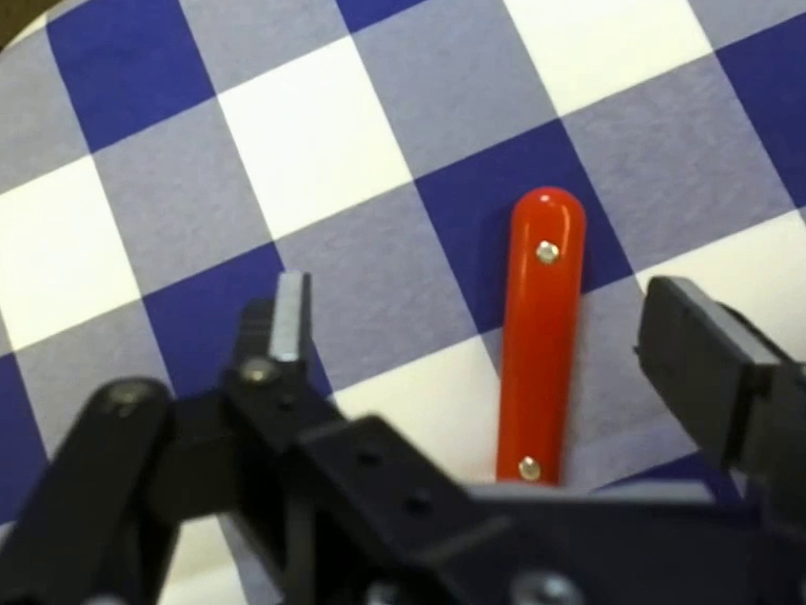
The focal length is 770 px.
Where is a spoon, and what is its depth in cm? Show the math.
Location: (543, 342)
Opposite edges: (503, 332), (576, 338)
Size in pixels = √((576 - 503)² + (338 - 332)²) = 73 px
Actual size ≈ 1.7 cm
Distance = focal length × actual size / size in pixels = 770 × 1.7 / 73 = 17.9 cm
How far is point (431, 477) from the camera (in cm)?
9.0
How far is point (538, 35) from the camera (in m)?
0.20
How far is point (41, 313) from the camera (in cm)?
22.0
